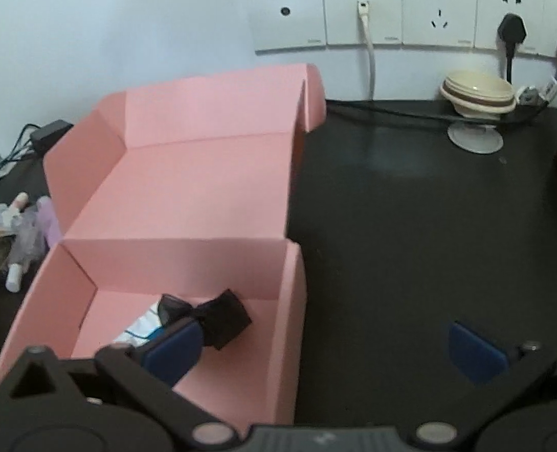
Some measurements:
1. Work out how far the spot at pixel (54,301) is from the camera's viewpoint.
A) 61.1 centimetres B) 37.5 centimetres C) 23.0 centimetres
C
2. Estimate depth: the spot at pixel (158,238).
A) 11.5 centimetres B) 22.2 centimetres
B
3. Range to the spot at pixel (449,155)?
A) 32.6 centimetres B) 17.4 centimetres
A
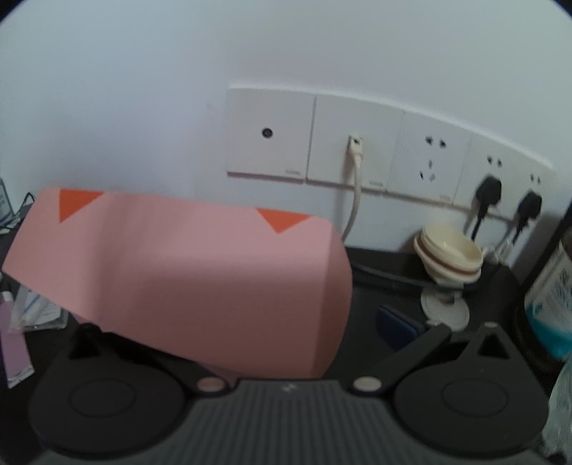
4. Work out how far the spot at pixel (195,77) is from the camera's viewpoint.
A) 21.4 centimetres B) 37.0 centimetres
A
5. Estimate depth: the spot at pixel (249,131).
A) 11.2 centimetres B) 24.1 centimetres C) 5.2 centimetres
B
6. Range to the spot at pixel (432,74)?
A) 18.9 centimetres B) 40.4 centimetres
A
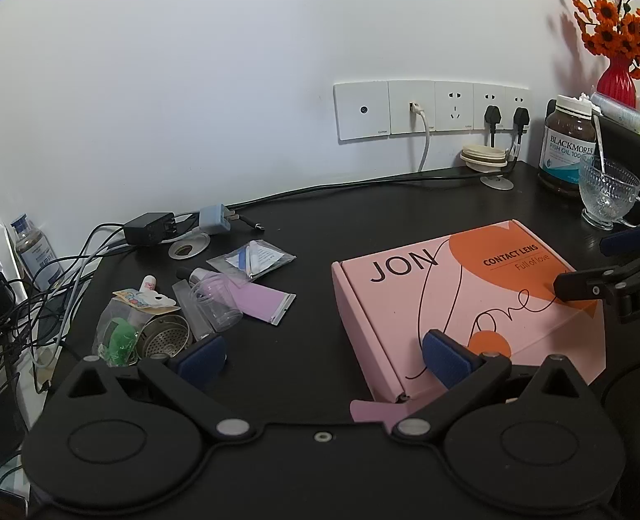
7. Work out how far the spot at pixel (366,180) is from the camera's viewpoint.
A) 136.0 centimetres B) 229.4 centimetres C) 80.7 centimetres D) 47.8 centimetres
D
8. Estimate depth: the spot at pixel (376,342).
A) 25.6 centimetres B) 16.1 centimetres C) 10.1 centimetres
B
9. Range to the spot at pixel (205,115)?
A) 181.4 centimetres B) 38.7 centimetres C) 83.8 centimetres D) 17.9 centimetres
B
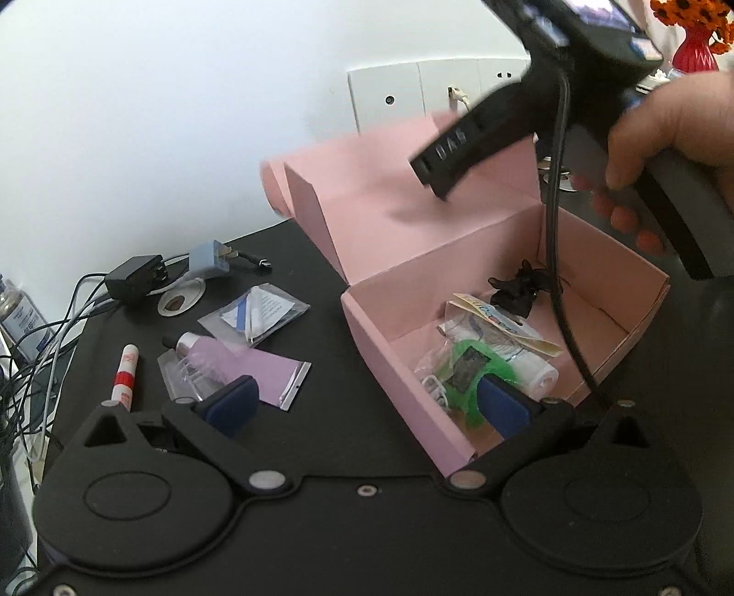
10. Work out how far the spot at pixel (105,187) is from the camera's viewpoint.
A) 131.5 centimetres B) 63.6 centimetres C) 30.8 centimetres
C
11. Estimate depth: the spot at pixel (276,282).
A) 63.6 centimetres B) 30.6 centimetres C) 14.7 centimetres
B
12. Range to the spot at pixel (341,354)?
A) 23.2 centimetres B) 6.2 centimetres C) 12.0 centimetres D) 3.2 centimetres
A
